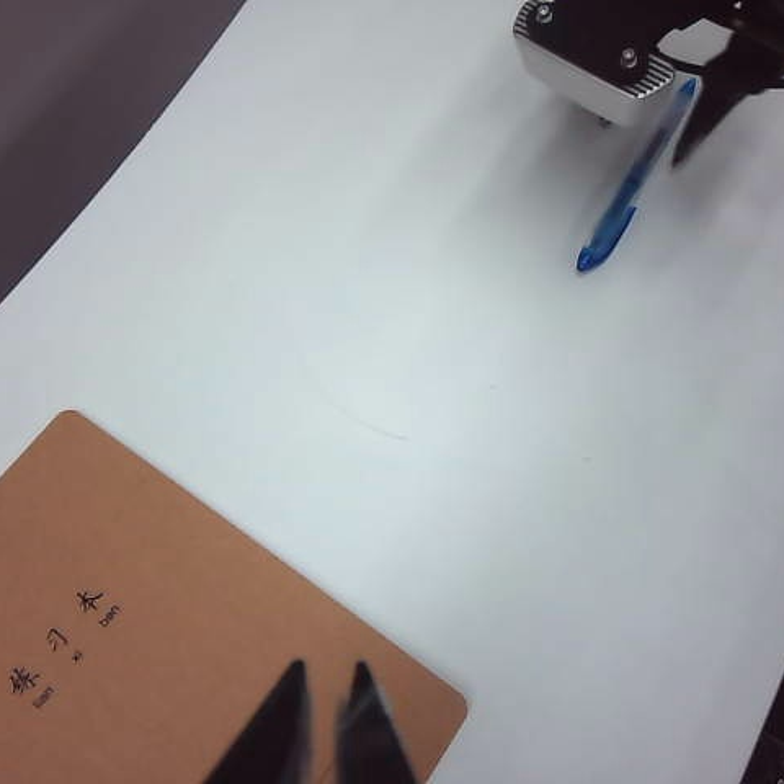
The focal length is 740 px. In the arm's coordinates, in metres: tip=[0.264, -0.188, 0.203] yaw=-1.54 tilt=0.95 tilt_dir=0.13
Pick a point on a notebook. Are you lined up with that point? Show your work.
Notebook: pixel (139, 637)
Where the gripper would land if it went straight down: (452, 727)
Gap right in the image ≈ -0.144 m
Gap up in the image ≈ 0.034 m
Image right, in the arm's axes = (cos(yaw), sin(yaw)) = (cos(-1.54), sin(-1.54)) = (0.031, -1.000)
Image up, in the arm's axes = (-sin(yaw), cos(yaw)) = (1.000, 0.031)
Move = gap right · image right + gap up · image up = -0.144 · (0.031, -1.000) + 0.034 · (1.000, 0.031) = (0.030, 0.145) m
Goal = tip + move = (0.264, -0.188) + (0.030, 0.145) = (0.294, -0.043) m
Distance to move = √(0.030² + 0.145²) = 0.148 m
Lined up (within 0.02 m)? 0.148 ≥ 0.02, so no
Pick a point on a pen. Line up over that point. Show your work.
Pen: pixel (631, 193)
Where the gripper would land if it went straight down: (452, 727)
Gap right in the image ≈ 0.102 m
Gap up in the image ≈ 0.274 m
Image right, in the arm's axes = (cos(yaw), sin(yaw)) = (cos(-1.54), sin(-1.54)) = (0.031, -1.000)
Image up, in the arm's axes = (-sin(yaw), cos(yaw)) = (1.000, 0.031)
Move = gap right · image right + gap up · image up = 0.102 · (0.031, -1.000) + 0.274 · (1.000, 0.031) = (0.277, -0.094) m
Goal = tip + move = (0.264, -0.188) + (0.277, -0.094) = (0.541, -0.282) m
Distance to move = √(0.277² + (-0.094)²) = 0.293 m
Lined up already (within 0.02 m)? 0.293 ≥ 0.02, so no
